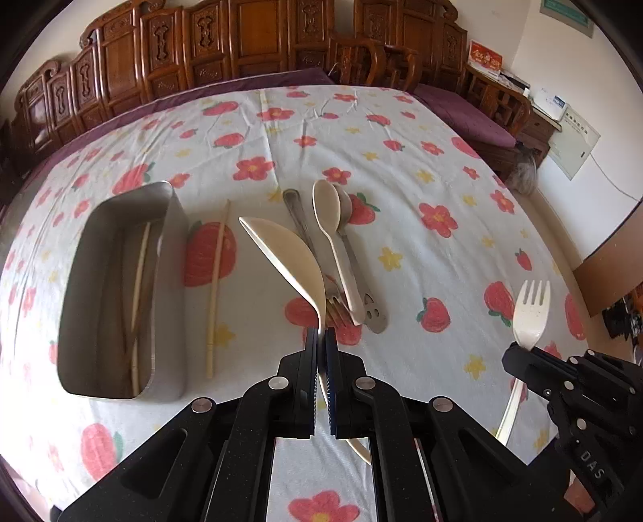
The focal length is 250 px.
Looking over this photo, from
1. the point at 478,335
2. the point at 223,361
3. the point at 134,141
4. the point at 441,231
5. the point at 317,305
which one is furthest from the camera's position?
the point at 134,141

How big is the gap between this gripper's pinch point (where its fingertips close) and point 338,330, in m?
0.07

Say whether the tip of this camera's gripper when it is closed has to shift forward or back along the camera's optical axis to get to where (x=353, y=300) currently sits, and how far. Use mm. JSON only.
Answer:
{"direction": "forward", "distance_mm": 73}

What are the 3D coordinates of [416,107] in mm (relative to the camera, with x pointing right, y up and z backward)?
(233, 405, -470)

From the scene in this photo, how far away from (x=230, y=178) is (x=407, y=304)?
253 millimetres

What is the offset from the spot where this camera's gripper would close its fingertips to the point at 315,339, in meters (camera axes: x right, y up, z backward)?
(-0.002, 0.005, 0.023)

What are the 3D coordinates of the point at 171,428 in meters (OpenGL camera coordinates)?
(-0.043, -0.045, -0.052)

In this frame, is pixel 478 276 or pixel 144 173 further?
pixel 144 173

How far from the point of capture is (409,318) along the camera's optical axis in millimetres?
208

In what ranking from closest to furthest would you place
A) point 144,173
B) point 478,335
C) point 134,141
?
point 478,335 → point 144,173 → point 134,141

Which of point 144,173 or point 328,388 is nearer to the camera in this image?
point 328,388

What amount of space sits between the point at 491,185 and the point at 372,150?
8.58 inches

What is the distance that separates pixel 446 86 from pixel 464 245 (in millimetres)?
1372

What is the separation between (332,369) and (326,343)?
0.062 feet

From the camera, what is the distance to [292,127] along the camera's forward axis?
356mm

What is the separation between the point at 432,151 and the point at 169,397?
1.570ft

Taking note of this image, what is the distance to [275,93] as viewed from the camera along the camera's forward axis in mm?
444

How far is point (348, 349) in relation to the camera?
19.2cm

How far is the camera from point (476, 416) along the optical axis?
16.3 centimetres

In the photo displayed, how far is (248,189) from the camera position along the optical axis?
274 millimetres

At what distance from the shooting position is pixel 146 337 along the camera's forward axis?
17.8 cm

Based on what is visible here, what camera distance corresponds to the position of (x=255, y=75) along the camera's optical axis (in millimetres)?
839

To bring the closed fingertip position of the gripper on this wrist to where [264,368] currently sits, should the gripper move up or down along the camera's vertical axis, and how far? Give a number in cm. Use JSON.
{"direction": "down", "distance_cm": 4.0}

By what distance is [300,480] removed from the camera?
0.14 metres

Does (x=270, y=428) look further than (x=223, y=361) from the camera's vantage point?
No

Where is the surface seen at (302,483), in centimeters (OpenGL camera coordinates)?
(-1.4, -15.7, -13.5)

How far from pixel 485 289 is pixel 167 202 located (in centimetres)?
36.0
